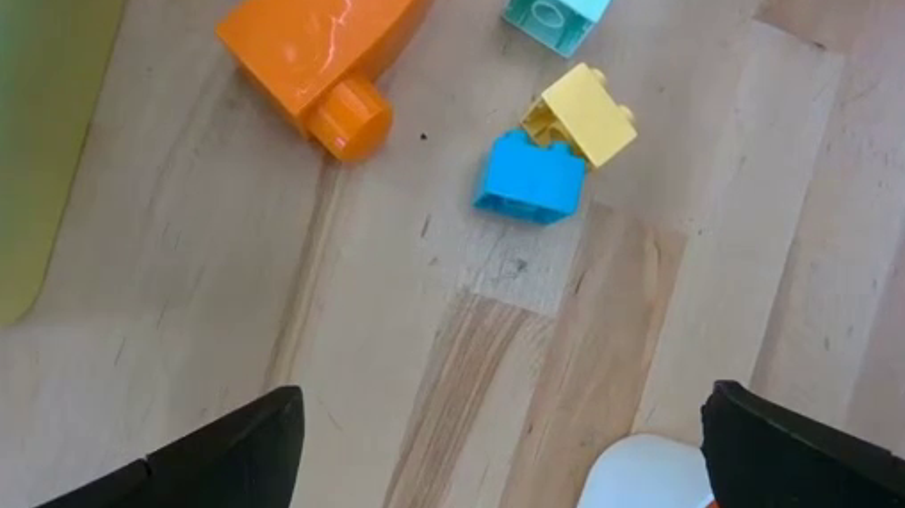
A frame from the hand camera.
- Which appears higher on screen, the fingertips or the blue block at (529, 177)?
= The blue block at (529, 177).
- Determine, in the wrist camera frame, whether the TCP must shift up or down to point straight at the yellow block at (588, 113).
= up
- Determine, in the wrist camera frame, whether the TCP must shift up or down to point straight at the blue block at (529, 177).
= up
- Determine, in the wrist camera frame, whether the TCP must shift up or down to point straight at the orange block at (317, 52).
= up
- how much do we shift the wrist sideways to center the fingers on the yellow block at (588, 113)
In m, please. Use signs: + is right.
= 0.037
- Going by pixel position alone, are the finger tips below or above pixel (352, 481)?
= Above.
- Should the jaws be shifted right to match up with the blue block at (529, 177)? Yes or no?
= Yes.
